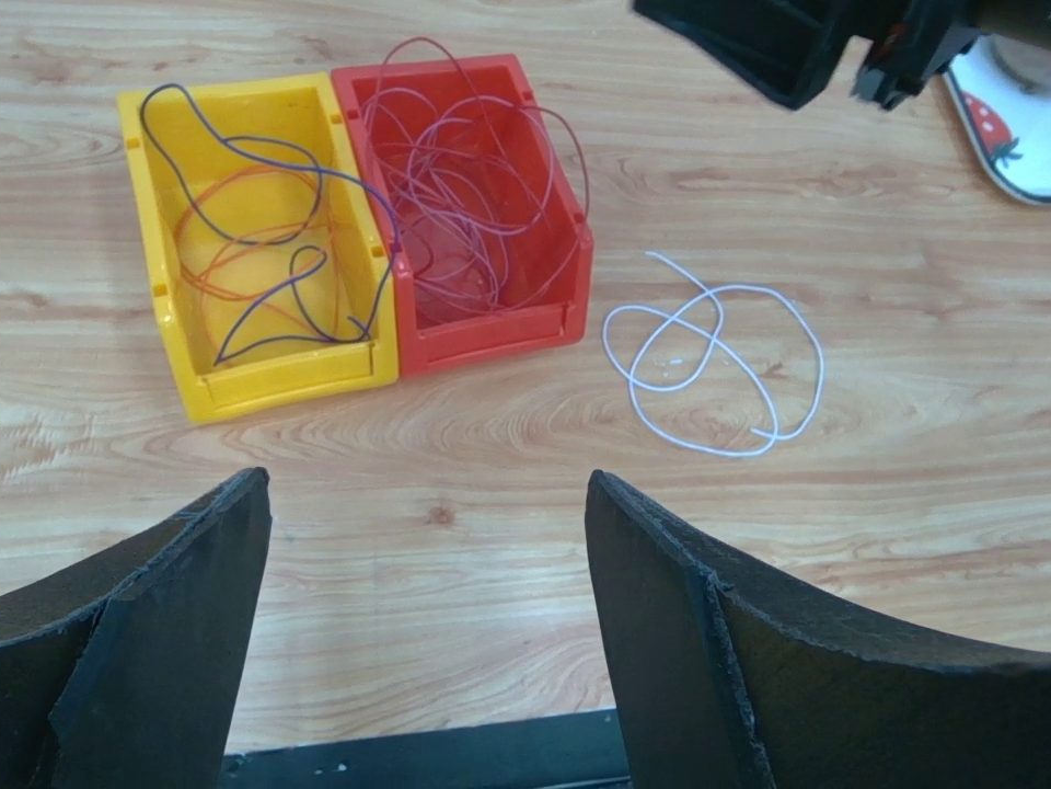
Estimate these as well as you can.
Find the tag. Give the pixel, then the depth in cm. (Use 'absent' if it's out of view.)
absent

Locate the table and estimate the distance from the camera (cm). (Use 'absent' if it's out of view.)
(19, 493), 38.4 cm

